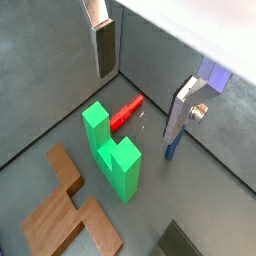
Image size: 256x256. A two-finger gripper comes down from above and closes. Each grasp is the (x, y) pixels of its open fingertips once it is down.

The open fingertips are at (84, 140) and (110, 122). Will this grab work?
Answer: Yes

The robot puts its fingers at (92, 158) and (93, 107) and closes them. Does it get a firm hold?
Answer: Yes

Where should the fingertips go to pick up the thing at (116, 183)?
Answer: [[99, 174], [134, 139]]

